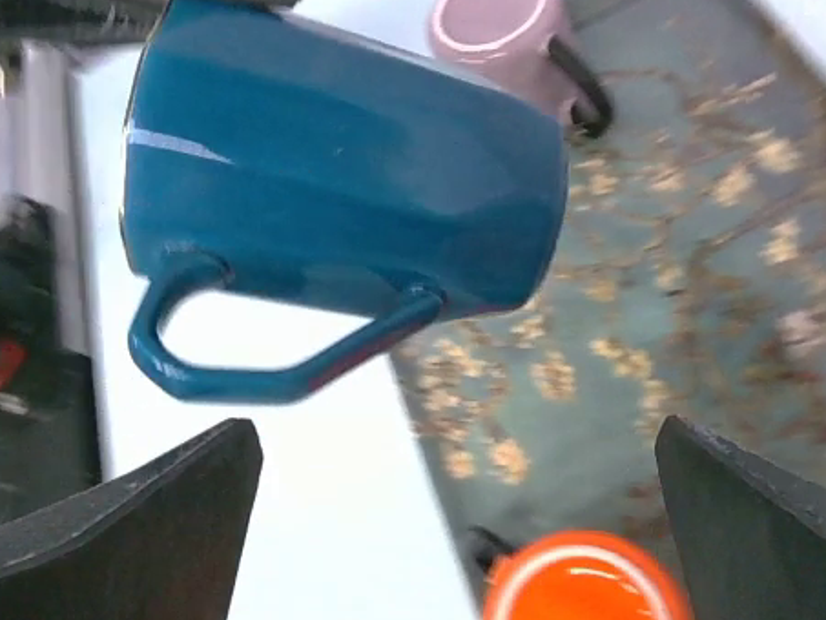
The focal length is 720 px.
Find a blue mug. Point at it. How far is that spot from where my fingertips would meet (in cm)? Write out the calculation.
Where the fingertips would meet: pixel (456, 433), depth ≈ 14.9 cm
Blue mug: pixel (318, 166), depth ≈ 17.5 cm
Forward = object depth − fingertip depth = 17.5 − 14.9 = 2.6 cm
Right of the fingertips ≈ -3.4 cm
Down from the fingertips ≈ -6.3 cm
Distance = √(forward² + right² + down²) = √(2.6² + (-3.4)² + (-6.3)²) = 7.6 cm
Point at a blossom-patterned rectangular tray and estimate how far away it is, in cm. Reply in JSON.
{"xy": [755, 279], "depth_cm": 39.6}
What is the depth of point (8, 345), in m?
0.52
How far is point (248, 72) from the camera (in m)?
0.17
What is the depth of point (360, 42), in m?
0.19
